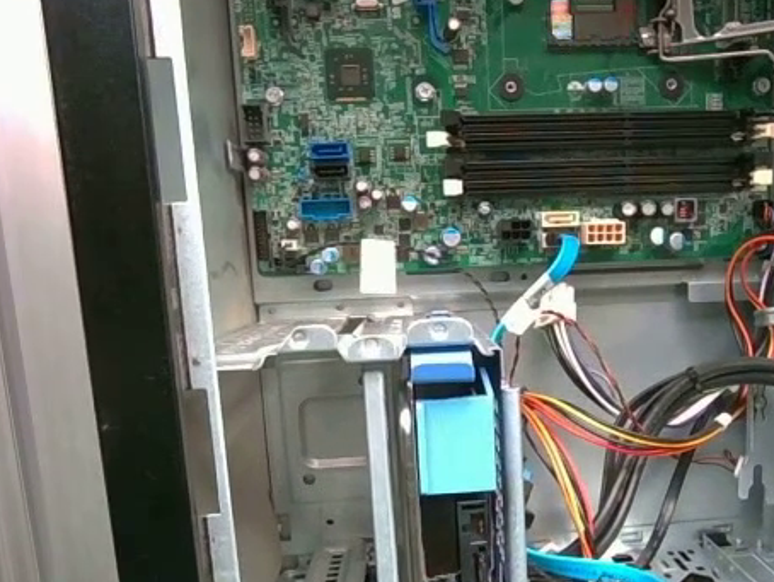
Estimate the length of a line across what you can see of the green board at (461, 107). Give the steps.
Real size ≈ 23.6 cm
Opposite edges: (263, 110), (771, 104)
Size in the image = √((771 - 263)² + (110 - 104)²) = 508 px
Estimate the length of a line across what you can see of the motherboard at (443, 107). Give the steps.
Real size ≈ 24.3 cm
Opposite edges: (242, 112), (770, 99)
Size in the image = √((770 - 242)² + (112 - 99)²) = 528 px
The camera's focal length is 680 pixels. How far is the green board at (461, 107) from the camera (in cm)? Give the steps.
Distance = focal length × real size / size in the image = 680 × 23.6 / 508 = 31.6 cm
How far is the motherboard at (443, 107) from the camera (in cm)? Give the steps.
Distance = focal length × real size / size in the image = 680 × 24.3 / 528 = 31.3 cm
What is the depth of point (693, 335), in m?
0.347
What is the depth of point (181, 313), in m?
0.161
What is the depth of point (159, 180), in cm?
15.4
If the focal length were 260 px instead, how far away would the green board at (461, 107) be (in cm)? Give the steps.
Distance = focal length × real size / size in the image = 260 × 23.6 / 508 = 12.1 cm
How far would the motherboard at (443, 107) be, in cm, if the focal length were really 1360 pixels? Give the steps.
Distance = focal length × real size / size in the image = 1360 × 24.3 / 528 = 62.6 cm
